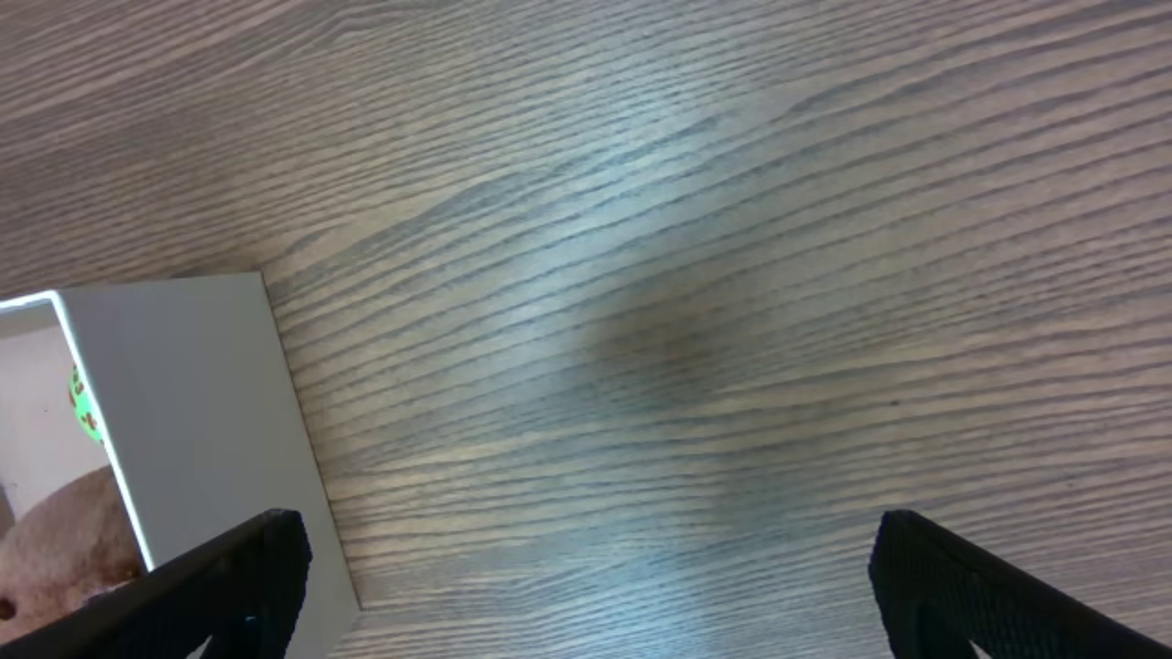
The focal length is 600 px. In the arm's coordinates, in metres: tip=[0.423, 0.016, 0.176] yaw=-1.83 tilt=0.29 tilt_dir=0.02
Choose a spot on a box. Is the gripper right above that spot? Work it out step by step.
Box: at (169, 341)
Going straight down, the gripper lands at: (614, 345)
Offset right in the picture: about -0.168 m
Offset up in the picture: about 0.008 m
Picture right, in the arm's axes = (cos(yaw), sin(yaw)) = (cos(-1.83), sin(-1.83)) = (-0.256, -0.967)
Picture up, in the arm's axes = (-sin(yaw), cos(yaw)) = (0.967, -0.256)
Move = offset right * picture right + offset up * picture up = -0.168 * (-0.256, -0.967) + 0.008 * (0.967, -0.256) = (0.051, 0.160) m
New position = tip + move = (0.423, 0.016) + (0.051, 0.160) = (0.474, 0.176) m
Distance to move = sqrt(0.051^2 + 0.160^2) = 0.168 m
Lined up (within 0.02 m)? 0.168 >= 0.02, so no
